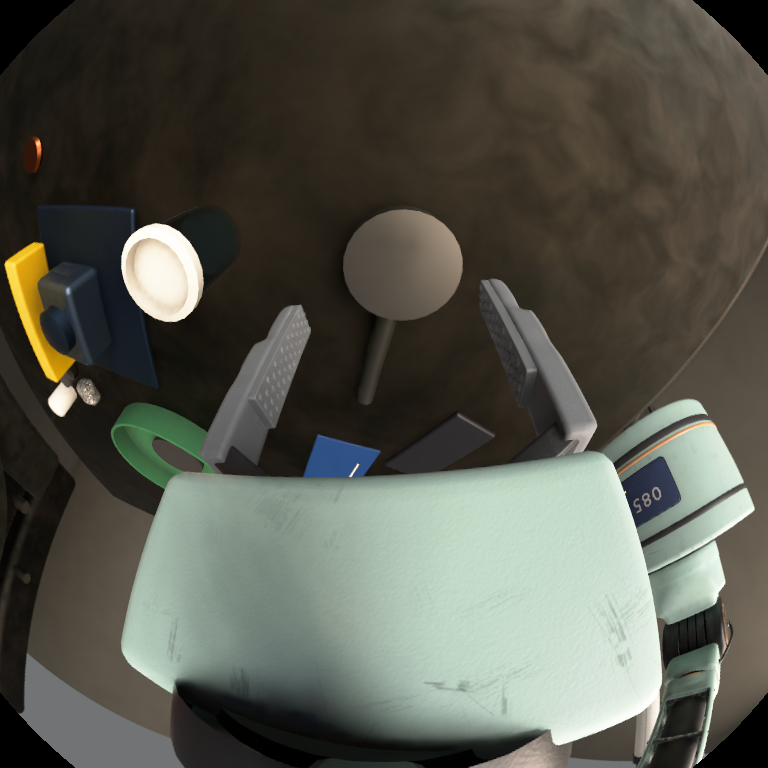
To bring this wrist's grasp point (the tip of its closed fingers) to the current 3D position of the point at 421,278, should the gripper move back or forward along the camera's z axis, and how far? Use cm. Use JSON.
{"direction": "forward", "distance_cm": 5.1}

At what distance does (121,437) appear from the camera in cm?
36.1

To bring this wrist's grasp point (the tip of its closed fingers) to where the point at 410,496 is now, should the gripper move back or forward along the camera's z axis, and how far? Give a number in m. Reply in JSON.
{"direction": "back", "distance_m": 0.090}

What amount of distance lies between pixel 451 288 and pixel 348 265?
68 mm

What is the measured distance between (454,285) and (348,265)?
70mm

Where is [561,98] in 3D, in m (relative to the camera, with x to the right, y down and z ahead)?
(0.113, -0.182, 0.101)

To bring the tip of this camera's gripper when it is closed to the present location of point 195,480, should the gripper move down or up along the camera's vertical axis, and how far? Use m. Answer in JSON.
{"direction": "down", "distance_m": 0.055}

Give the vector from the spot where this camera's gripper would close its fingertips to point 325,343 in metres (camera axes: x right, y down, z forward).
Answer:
(-0.053, 0.001, 0.120)

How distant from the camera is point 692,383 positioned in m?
1.159

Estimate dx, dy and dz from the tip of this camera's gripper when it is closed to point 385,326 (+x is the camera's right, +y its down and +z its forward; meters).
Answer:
(-0.002, -0.006, 0.085)

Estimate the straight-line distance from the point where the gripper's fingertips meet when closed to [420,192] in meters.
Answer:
0.095

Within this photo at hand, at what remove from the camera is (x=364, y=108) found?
0.123m

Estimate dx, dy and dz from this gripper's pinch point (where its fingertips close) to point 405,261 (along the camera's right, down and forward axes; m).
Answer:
(0.010, -0.040, 0.044)

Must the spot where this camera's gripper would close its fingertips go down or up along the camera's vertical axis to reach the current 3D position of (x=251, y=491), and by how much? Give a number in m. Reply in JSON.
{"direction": "down", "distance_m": 0.054}

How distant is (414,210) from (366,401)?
0.572 ft

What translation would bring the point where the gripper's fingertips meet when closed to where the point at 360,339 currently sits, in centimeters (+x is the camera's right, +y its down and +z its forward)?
(-2.3, -0.2, 11.6)

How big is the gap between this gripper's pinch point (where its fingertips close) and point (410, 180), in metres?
0.098

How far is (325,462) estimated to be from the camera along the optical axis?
0.381 metres

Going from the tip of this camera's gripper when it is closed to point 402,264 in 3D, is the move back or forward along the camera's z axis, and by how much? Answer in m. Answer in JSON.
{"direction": "forward", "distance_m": 0.045}

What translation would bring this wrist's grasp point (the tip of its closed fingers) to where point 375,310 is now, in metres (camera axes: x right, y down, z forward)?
(-0.009, -0.014, 0.066)
